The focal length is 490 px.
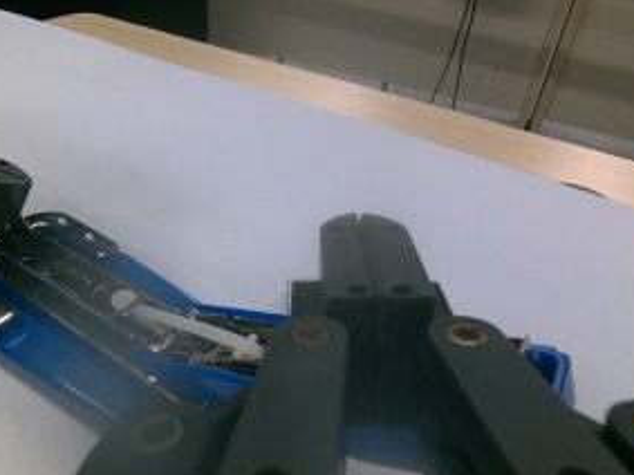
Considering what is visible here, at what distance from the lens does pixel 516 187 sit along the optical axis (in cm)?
27.1

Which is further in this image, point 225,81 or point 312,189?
point 225,81

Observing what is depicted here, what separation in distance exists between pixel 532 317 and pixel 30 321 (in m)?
0.188

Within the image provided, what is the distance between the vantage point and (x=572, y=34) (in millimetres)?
1179

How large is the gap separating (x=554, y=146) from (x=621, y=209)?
0.357 ft

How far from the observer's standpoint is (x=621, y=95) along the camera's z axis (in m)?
1.207

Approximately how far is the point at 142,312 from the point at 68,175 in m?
0.145

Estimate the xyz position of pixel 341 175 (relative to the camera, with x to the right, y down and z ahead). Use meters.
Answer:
(0.014, -0.034, 0.270)

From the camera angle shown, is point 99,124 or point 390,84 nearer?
point 99,124

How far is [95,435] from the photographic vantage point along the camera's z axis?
0.151m

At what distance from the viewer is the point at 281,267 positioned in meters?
0.213

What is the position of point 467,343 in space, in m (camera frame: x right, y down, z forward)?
(0.020, 0.014, 0.064)

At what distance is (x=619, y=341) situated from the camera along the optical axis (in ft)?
0.624

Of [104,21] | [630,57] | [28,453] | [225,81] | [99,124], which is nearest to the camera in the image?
[28,453]

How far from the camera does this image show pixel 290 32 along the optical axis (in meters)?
1.458

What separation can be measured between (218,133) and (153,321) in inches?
7.00

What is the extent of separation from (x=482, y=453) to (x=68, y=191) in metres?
0.247

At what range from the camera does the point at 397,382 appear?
78 mm

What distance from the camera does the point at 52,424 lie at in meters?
0.153

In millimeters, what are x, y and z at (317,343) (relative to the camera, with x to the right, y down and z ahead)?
(0, 14, 66)

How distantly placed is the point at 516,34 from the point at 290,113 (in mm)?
1127

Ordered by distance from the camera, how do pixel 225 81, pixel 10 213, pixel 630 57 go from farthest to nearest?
pixel 630 57 → pixel 225 81 → pixel 10 213

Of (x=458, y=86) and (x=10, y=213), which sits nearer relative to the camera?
(x=10, y=213)
